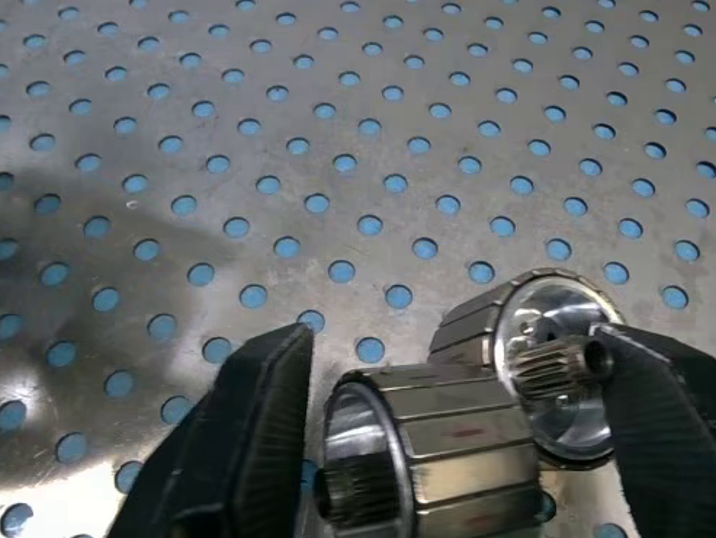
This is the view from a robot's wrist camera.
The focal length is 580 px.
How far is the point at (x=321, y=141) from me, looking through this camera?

17.8 cm

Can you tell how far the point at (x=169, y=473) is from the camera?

6.4 cm

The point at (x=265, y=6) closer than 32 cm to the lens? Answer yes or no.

Yes

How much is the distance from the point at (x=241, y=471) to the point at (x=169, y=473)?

0.8 cm

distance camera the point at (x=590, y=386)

9.7 cm

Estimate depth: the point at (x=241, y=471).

6.4 cm

